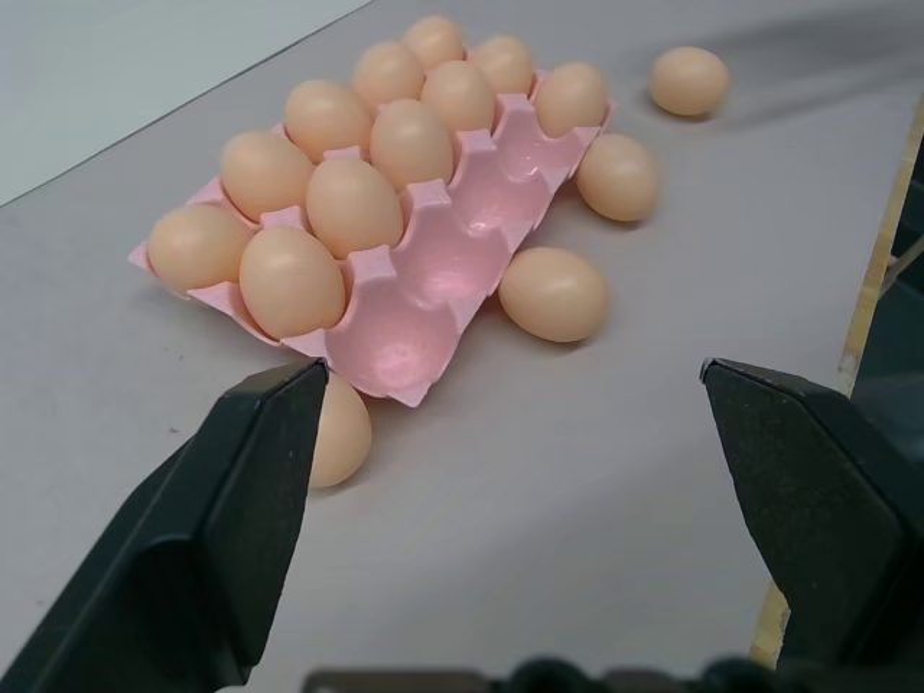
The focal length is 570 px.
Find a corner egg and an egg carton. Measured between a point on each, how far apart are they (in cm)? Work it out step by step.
Corner egg: at (264, 169), depth: about 23.8 cm
Egg carton: at (419, 289), depth: about 24.0 cm
Difference in the image plane: about 8.2 cm
Depth difference = 24.0 - 23.8 = 0.2 cm
Straight-line distance = sqrt(difference in the image plane^2 + depth difference^2) = sqrt(8.2^2 + 0.2^2) = 8.2 cm
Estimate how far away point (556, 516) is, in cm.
20.3
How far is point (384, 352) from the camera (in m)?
0.227
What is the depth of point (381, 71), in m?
0.286
